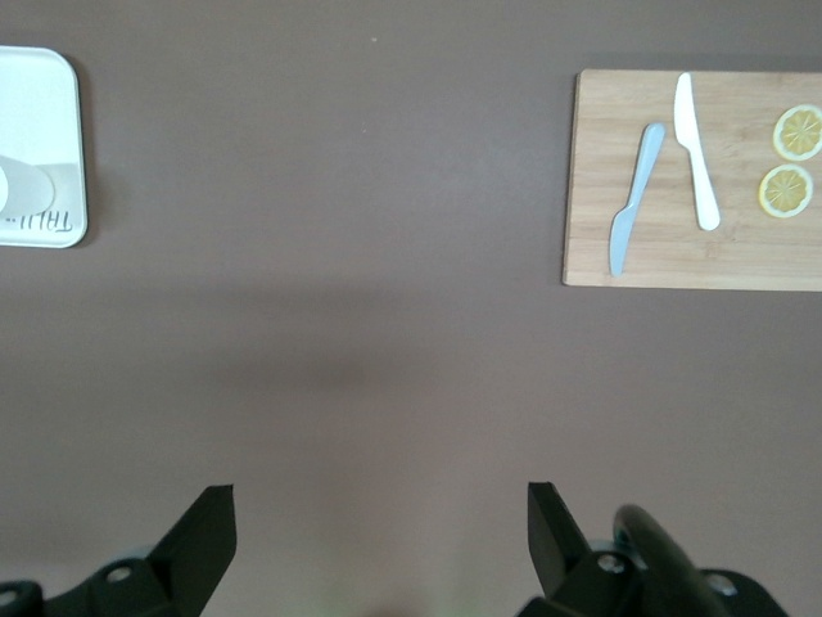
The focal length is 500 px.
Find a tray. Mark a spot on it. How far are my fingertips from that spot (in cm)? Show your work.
Where the fingertips would meet: at (381, 491), depth ≈ 16.4 cm
Tray: at (39, 103), depth ≈ 56.6 cm
Forward = object depth − fingertip depth = 56.6 − 16.4 = 40.2 cm
Right of the fingertips ≈ -42.0 cm
Down from the fingertips ≈ -29.8 cm
Total distance = √(forward² + right² + down²) = √(40.2² + (-42.0)² + (-29.8)²) = 65.3 cm
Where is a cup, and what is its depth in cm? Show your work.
Pixel: (19, 188)
Opposite edges: (26, 163), (26, 215)
Span in pixels = 215 − 163 = 52 px
Real span ≈ 5.7 cm
Distance = focal length × real span / span in pixels = 500 × 5.7 / 52 = 54.8 cm
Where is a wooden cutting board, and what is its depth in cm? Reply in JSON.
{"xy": [718, 257], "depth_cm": 57.7}
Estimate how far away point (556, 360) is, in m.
0.614
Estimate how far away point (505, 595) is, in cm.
67.3
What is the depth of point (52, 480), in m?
0.654
